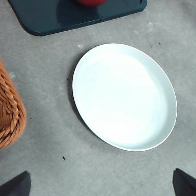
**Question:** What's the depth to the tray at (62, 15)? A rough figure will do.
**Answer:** 0.40m

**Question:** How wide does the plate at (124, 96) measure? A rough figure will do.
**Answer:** 0.19m

